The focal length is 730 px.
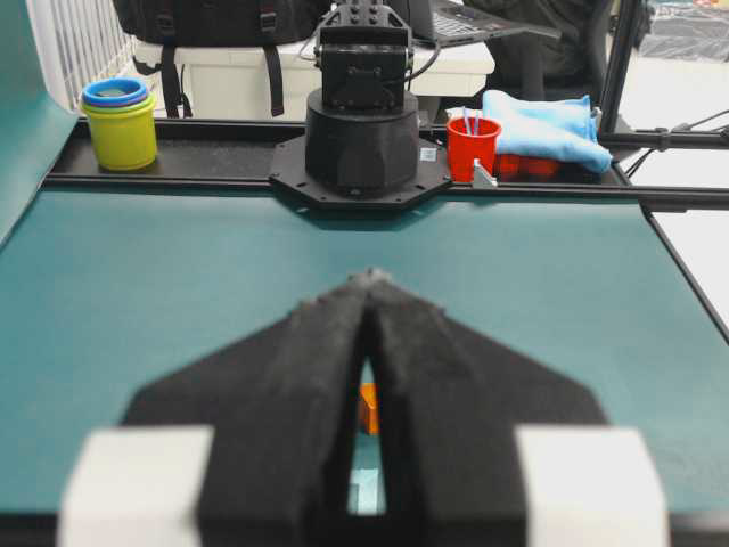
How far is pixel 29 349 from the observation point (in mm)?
569

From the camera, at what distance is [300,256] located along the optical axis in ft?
2.248

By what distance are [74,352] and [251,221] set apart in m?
0.238

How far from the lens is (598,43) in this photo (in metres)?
1.871

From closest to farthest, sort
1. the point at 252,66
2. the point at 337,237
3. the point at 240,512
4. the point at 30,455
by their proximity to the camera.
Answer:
the point at 240,512, the point at 30,455, the point at 337,237, the point at 252,66

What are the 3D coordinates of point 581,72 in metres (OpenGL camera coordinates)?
(0.617, 0.527, -1.942)

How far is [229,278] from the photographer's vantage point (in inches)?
25.78

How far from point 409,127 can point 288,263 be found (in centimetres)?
20.4

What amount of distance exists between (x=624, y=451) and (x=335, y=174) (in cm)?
70.9

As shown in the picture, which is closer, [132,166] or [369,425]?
[369,425]

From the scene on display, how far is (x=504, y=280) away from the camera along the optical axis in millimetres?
655

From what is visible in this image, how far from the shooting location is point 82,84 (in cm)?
88.6

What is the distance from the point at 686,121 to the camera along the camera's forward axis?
1041mm

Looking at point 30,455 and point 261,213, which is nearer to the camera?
point 30,455

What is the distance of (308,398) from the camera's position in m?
0.067

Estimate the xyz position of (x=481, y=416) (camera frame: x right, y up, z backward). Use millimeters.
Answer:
(11, -13, -63)

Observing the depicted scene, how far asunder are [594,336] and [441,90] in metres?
1.001

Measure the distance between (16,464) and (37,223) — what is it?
13.10 inches

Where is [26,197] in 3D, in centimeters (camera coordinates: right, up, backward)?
(-33.9, 7.4, -75.5)

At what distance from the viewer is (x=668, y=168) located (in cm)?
90.7

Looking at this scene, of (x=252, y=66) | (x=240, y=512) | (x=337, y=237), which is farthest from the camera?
(x=252, y=66)

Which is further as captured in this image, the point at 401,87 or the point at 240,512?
the point at 401,87
